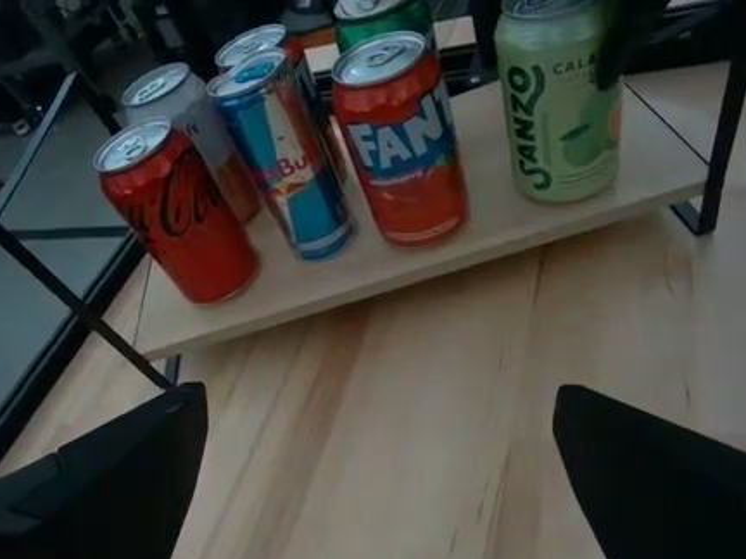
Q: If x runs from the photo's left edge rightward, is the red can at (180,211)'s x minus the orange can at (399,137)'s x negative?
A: yes
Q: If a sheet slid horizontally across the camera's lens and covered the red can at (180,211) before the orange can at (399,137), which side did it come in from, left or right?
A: left
